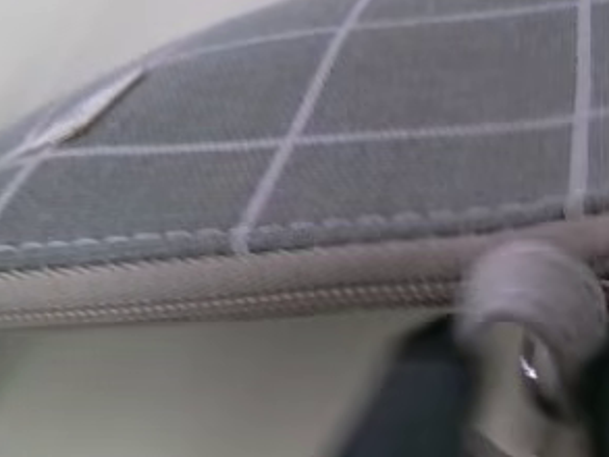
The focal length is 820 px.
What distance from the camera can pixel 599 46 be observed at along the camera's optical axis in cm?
12.4

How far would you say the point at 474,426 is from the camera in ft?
0.23

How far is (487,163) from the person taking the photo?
104 mm

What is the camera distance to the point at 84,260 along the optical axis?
116 mm

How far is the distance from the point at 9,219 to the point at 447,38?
7.7 centimetres

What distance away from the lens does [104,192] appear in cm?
13.2

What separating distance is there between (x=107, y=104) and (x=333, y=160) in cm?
6.3

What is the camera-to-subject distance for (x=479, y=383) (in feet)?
0.25

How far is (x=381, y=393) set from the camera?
0.08m

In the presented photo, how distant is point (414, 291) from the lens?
9.9cm

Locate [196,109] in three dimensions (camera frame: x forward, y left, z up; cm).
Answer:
(14.8, 1.8, 2.0)

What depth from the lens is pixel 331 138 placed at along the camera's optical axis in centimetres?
12.3

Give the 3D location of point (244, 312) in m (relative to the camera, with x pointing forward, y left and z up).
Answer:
(0.108, 0.007, -0.011)

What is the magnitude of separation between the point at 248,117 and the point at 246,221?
0.110 feet

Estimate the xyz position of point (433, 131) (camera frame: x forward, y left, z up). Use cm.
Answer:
(11.6, -1.8, 1.4)
